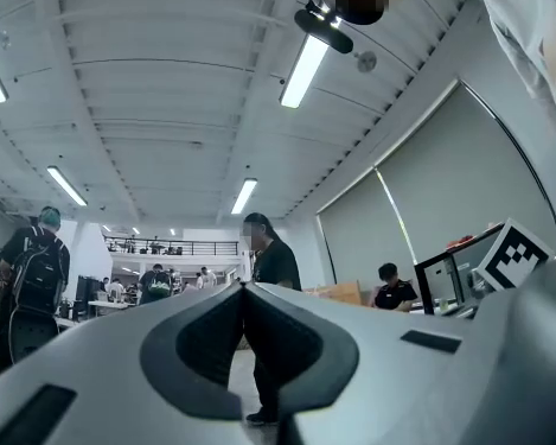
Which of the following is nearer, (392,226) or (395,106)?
(395,106)

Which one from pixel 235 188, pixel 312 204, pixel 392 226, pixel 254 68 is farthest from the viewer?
pixel 312 204

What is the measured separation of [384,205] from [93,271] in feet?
22.26

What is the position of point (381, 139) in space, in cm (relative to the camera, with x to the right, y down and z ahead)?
(154.2, -113.9, 235.0)

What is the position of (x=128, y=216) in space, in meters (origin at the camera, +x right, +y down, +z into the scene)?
(-3.415, -0.036, 3.273)

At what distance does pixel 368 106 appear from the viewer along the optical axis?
200.9 centimetres

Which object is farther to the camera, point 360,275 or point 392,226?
point 360,275

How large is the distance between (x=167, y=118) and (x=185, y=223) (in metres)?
2.79

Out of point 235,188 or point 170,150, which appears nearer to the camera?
point 170,150

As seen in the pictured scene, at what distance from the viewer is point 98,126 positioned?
129.1 centimetres

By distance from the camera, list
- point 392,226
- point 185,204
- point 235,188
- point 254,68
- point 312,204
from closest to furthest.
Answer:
point 254,68 < point 392,226 < point 235,188 < point 185,204 < point 312,204

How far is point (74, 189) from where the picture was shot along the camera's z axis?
173.8cm

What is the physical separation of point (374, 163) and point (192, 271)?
5159mm

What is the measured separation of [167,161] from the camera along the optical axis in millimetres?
2198

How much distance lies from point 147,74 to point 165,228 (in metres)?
3.40

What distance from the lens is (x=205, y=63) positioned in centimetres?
115.1

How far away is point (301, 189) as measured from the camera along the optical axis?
3.71 m

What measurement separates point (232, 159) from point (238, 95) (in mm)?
940

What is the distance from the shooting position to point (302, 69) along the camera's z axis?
1.12 meters

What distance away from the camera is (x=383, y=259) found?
2787mm

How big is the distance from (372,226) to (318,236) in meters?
1.26

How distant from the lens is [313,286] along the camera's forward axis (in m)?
4.03

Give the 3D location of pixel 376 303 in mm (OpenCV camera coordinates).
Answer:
(1305, 1065, 2251)
